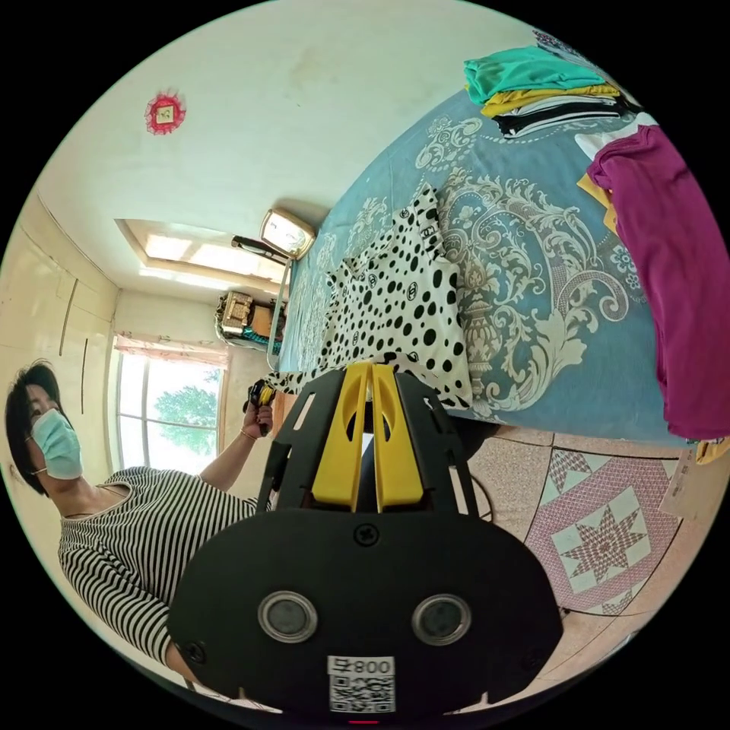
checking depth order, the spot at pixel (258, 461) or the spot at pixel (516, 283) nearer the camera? the spot at pixel (516, 283)
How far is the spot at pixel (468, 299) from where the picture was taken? ~0.41 m
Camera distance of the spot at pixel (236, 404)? ~4.19 m
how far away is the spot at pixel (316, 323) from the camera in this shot ~1.24 m
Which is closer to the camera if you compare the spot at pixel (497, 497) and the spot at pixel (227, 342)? the spot at pixel (497, 497)
